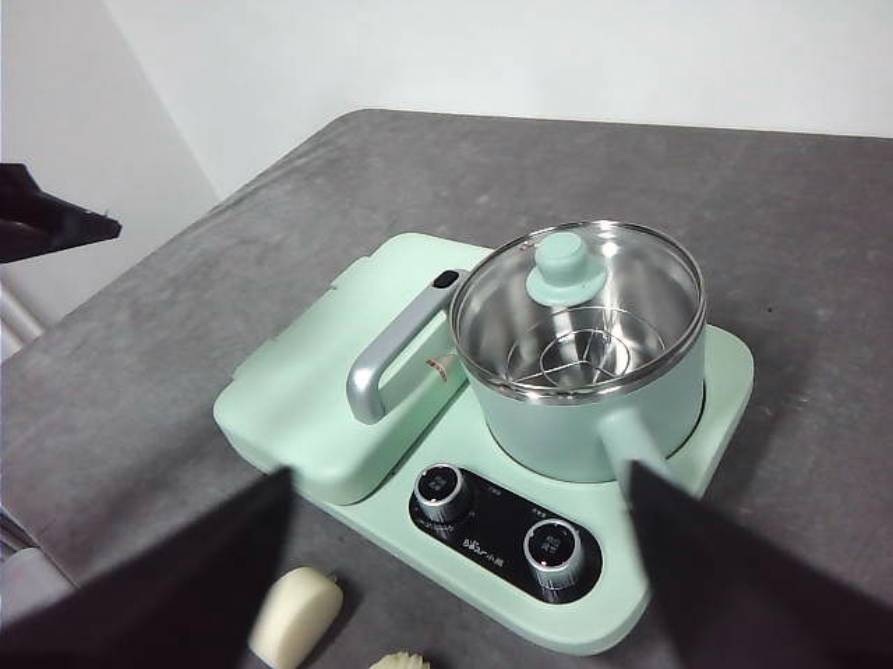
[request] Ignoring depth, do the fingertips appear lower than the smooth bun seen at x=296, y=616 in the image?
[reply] No.
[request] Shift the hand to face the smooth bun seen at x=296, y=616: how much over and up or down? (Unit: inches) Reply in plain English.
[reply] 4.1 inches to the left and 9.7 inches down, then it's aligned.
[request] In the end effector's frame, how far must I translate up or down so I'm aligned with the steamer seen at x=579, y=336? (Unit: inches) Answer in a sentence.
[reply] For the arm to point straight at the steamer seen at x=579, y=336, its up/down shift in the end effector's frame is 3.2 inches down.
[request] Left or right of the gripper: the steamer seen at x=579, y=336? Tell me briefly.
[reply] Hmm, right.
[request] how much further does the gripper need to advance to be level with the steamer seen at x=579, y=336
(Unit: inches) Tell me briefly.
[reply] 11.0 inches along the approach axis.
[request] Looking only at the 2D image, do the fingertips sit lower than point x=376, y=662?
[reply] No.
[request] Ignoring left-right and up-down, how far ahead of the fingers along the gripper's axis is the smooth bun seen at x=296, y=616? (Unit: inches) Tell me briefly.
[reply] 8.2 inches along the approach axis.
